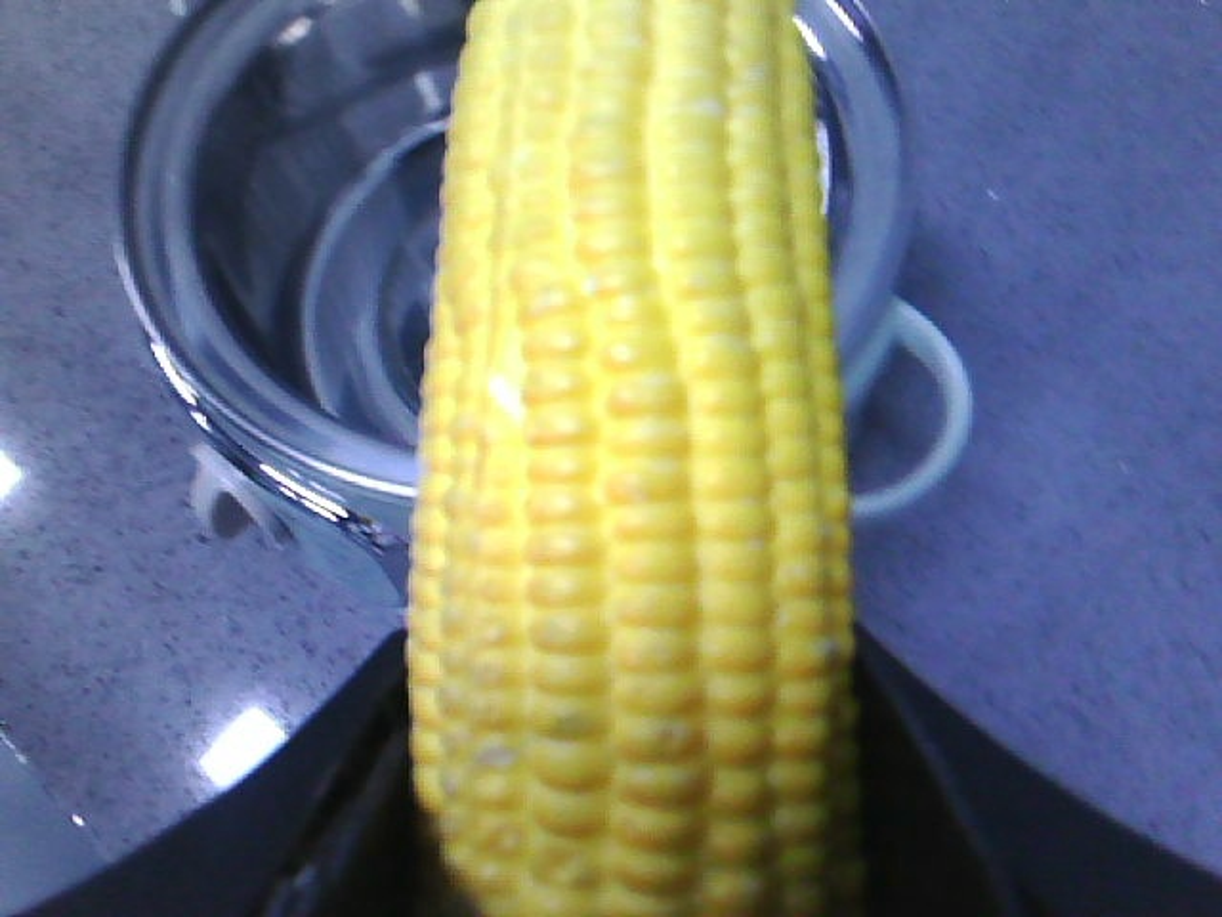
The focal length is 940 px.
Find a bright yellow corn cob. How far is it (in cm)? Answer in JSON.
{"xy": [631, 644], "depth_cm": 8.2}
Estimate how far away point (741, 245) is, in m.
0.090
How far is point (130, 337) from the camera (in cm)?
42.0
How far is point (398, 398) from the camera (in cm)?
35.5
